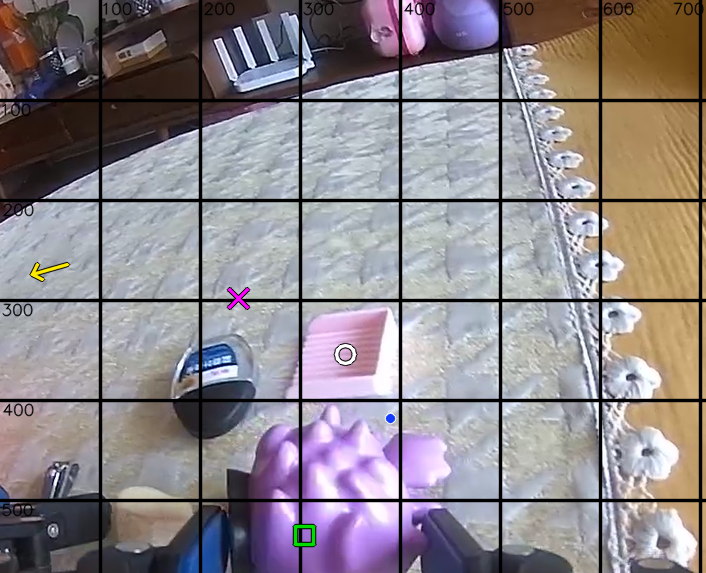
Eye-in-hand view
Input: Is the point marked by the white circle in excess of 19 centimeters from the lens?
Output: Yes
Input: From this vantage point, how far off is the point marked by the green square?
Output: 12.0 centimeters
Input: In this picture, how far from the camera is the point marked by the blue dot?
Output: 23.5 centimeters
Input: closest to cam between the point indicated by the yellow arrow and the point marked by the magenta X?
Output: The point marked by the magenta X
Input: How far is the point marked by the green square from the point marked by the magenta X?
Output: 22.2 centimeters
